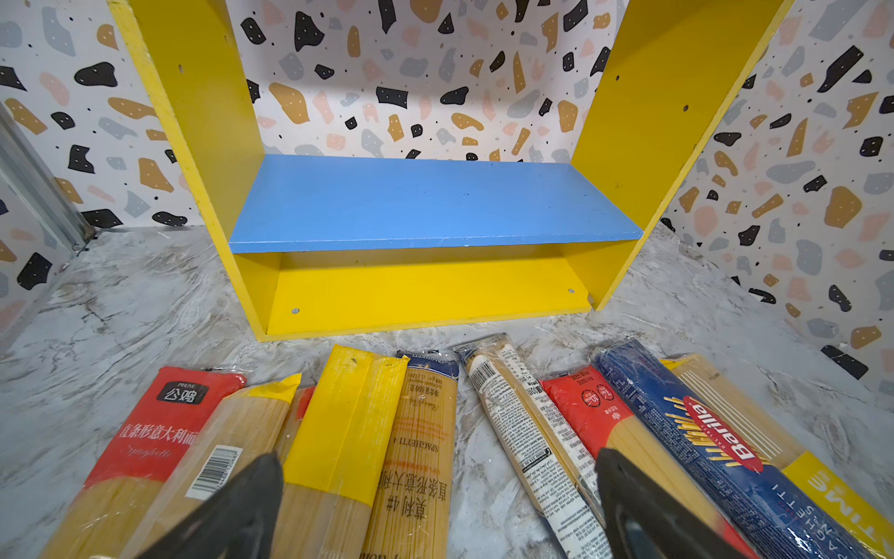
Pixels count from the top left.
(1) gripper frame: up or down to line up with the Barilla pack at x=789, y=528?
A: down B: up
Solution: A
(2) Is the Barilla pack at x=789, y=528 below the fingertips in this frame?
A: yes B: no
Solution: A
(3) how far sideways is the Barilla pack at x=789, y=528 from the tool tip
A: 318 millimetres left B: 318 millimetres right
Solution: B
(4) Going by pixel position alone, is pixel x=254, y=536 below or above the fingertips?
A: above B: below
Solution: B
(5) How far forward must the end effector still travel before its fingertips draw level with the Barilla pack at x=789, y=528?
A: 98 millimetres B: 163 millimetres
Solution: A
